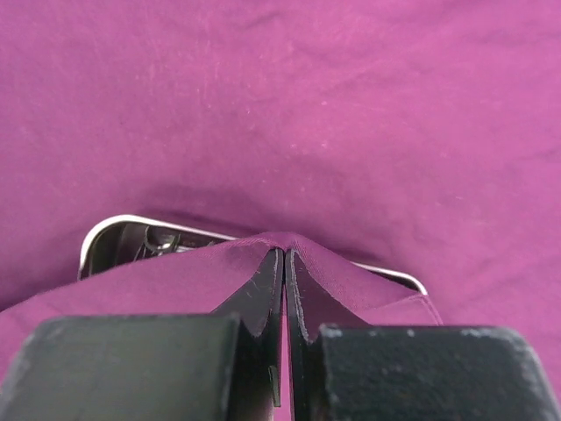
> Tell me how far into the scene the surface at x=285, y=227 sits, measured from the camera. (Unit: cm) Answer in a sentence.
From the lens, the surface at x=285, y=227 is about 26.8 centimetres away.
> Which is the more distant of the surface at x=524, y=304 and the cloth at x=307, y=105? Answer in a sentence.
Of the surface at x=524, y=304 and the cloth at x=307, y=105, the one farther from the camera is the surface at x=524, y=304.
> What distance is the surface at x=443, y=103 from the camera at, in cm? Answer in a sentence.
The estimated depth of the surface at x=443, y=103 from the camera is 25.3 centimetres.
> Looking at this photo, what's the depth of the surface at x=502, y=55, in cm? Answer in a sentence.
The surface at x=502, y=55 lies at roughly 24.7 centimetres from the camera.
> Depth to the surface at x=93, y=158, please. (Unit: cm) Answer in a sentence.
From where the picture was taken, the surface at x=93, y=158 is about 24.2 centimetres away.
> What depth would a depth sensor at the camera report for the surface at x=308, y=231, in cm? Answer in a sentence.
From where the picture was taken, the surface at x=308, y=231 is about 27.0 centimetres away.
